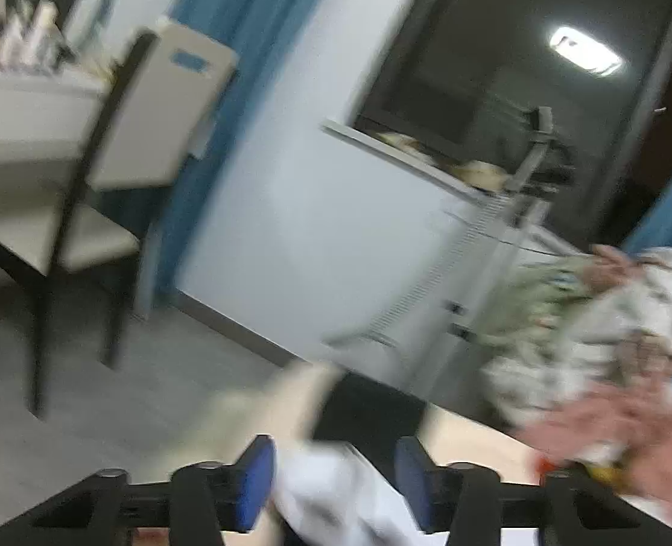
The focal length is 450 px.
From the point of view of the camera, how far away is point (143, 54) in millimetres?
672

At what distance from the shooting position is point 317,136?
1.48m

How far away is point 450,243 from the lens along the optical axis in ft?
4.72

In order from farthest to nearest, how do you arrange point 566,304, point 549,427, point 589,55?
1. point 589,55
2. point 566,304
3. point 549,427

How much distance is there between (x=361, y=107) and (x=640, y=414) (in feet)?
4.06

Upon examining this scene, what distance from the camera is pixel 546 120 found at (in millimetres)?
1038

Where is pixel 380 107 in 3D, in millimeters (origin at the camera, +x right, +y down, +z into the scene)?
(154, -583, 1502)

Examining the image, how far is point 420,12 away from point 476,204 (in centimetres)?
71.3

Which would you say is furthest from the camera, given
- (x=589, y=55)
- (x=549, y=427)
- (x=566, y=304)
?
(x=589, y=55)

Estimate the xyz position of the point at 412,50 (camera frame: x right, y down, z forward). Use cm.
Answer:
(26.5, -79.6, 144.2)

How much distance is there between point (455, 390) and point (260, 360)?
0.71 m

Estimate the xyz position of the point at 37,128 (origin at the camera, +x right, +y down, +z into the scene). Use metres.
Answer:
(-0.589, -0.315, 0.728)

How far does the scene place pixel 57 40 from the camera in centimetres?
96.3

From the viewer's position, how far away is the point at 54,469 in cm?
79.2

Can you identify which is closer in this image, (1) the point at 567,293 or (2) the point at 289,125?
(1) the point at 567,293

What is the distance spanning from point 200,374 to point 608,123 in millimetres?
1664

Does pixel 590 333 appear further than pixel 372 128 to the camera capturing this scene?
No

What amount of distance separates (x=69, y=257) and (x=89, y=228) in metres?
0.20

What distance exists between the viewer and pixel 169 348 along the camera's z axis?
1421mm

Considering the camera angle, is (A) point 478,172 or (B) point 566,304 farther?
(A) point 478,172

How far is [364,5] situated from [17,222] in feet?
4.15

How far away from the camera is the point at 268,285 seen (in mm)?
1588

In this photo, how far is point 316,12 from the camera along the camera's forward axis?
1395 mm
